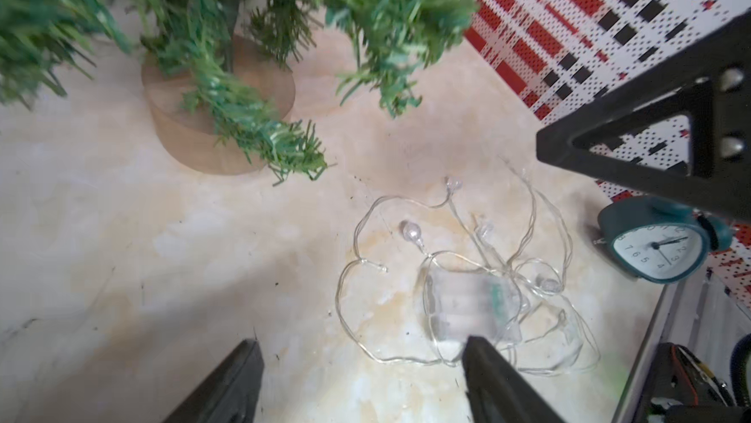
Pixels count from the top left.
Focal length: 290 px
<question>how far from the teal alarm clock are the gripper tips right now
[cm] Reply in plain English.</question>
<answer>My estimate: 39.2 centimetres.</answer>
